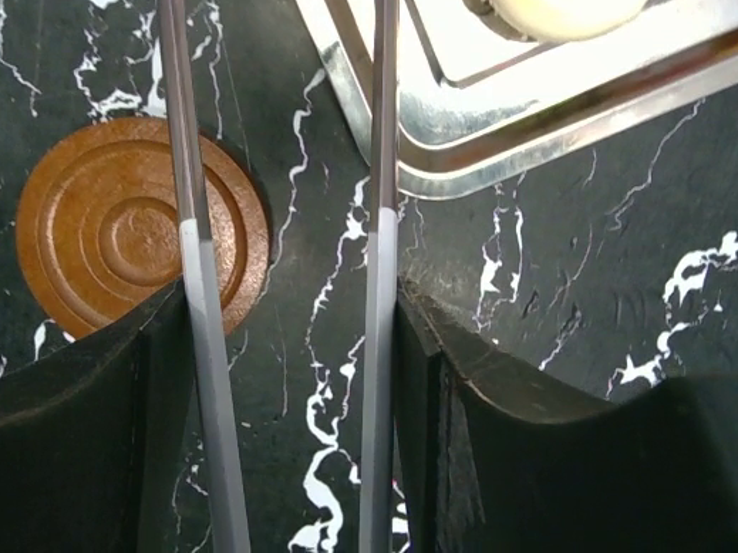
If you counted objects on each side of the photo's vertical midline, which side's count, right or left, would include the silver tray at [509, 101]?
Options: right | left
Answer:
right
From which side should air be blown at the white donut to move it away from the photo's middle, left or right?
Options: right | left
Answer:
left
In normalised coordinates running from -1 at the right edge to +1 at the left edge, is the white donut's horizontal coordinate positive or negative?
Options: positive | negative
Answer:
negative
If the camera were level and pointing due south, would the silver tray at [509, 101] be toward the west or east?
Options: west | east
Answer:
west
